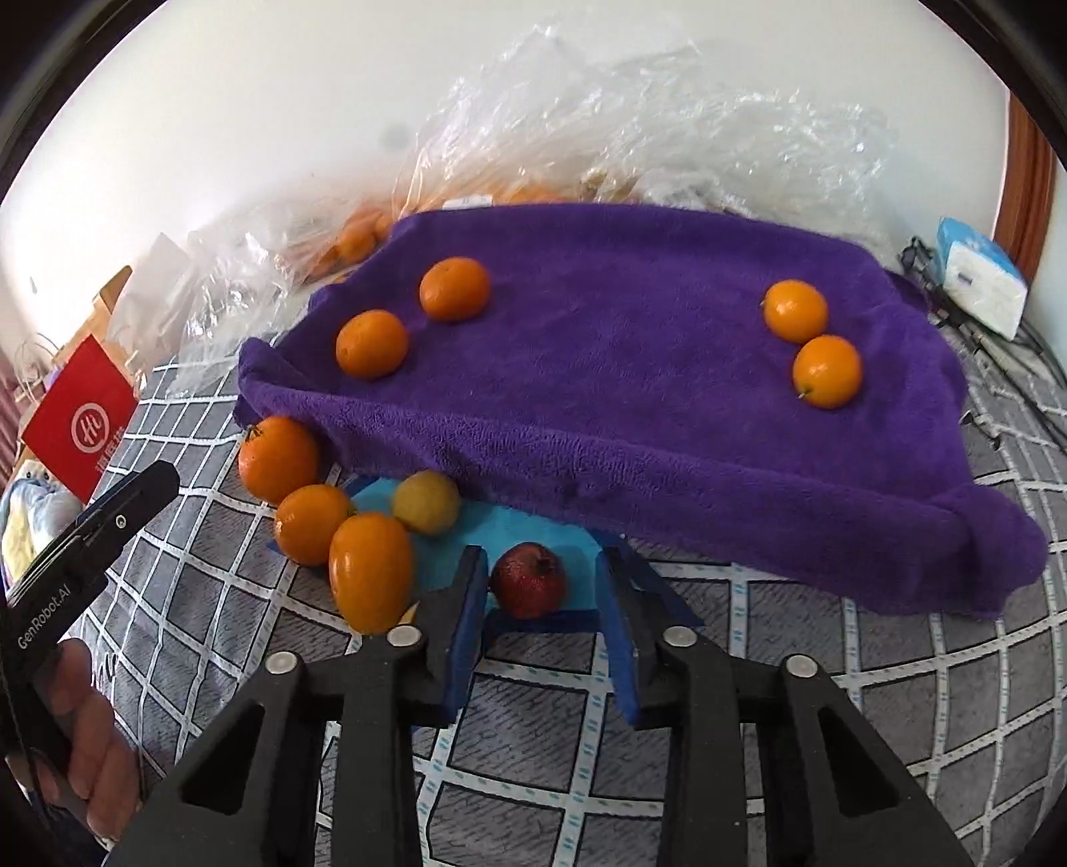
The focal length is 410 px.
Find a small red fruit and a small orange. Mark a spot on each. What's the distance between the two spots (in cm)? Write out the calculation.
Small red fruit: at (527, 582), depth ~ 11.1 cm
Small orange: at (827, 368), depth ~ 13.6 cm
Offset in the image plane ~ 14.0 cm
Depth offset = 13.6 - 11.1 = 2.5 cm
Total distance = sqrt(offset in the image plane**2 + depth offset**2) = sqrt(14.0**2 + 2.5**2) = 14.2 cm
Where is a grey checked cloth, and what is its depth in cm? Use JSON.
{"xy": [539, 777], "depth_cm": 9.1}
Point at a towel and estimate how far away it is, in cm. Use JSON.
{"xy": [617, 389], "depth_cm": 17.3}
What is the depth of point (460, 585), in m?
0.10
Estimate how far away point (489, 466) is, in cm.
13.4
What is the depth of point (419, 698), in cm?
6.3
